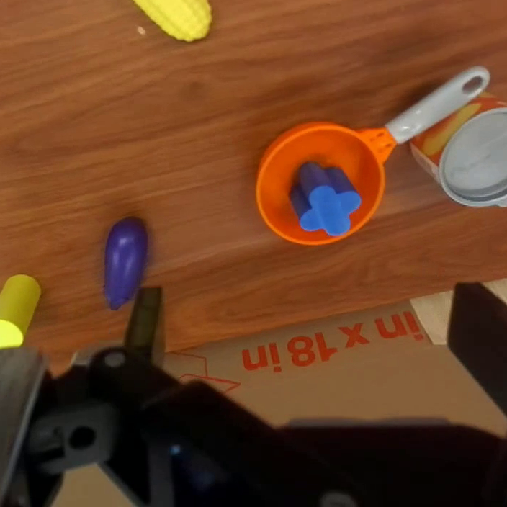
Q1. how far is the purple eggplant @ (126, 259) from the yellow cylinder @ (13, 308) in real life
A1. 0.101 m

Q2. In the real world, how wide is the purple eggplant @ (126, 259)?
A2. 0.033 m

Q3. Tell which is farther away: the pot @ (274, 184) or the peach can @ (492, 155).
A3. The pot

